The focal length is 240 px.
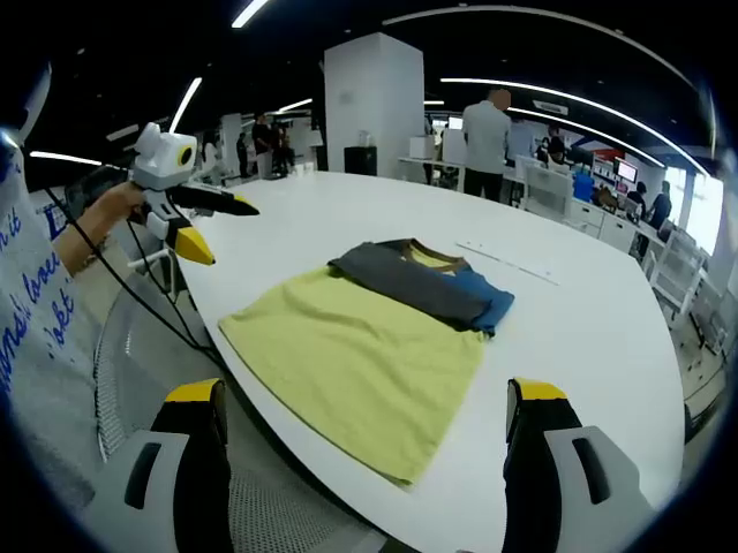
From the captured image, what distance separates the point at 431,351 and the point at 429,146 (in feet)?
9.040

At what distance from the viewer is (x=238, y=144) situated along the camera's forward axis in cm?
471.1

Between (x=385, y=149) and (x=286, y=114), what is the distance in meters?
3.392

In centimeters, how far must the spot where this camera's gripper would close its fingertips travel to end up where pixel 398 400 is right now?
15.7

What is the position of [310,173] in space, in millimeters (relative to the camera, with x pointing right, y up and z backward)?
(-407, 774, -1675)

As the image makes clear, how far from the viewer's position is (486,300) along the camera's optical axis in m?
0.392

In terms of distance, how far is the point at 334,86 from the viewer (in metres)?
2.614

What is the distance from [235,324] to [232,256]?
29.3cm

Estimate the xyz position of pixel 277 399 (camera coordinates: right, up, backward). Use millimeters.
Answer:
(-108, -150, -259)

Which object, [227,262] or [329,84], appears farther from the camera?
[329,84]

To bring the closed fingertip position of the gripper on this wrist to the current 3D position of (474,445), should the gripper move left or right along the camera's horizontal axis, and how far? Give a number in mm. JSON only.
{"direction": "right", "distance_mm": 106}

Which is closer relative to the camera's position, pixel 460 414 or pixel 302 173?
pixel 460 414

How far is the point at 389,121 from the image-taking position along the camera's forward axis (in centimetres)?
263.5

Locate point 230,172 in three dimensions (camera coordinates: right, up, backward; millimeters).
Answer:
(-3389, 2632, -5036)

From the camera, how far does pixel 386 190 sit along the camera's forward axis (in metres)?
1.107

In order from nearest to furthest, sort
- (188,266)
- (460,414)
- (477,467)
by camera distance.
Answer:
(477,467)
(460,414)
(188,266)

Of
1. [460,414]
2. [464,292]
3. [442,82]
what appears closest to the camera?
[460,414]

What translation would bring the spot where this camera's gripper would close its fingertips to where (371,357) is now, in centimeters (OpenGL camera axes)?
(-0.3, -5.2, -18.4)

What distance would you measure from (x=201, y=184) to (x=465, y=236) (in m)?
0.640

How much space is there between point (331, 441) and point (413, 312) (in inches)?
9.31

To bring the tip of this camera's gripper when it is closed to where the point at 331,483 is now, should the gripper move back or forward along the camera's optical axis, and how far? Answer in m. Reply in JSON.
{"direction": "forward", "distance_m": 0.045}

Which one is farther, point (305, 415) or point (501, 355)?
point (501, 355)

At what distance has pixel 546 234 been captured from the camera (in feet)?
2.265

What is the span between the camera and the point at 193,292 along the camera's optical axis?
1.464 feet

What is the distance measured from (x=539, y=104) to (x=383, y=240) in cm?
627.1

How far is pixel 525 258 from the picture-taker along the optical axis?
53.8cm

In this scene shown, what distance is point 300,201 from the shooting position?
992mm
